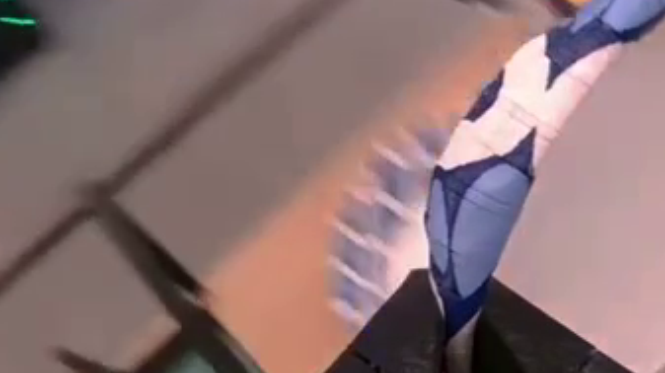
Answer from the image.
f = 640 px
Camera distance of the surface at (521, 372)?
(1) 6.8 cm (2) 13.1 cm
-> (1) 6.8 cm
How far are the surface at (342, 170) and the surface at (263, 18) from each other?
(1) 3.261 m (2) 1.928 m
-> (2) 1.928 m
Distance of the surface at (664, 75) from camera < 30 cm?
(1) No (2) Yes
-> (2) Yes
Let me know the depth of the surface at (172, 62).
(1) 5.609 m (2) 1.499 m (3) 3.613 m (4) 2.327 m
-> (4) 2.327 m
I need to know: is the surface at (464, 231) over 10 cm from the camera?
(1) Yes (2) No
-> (2) No
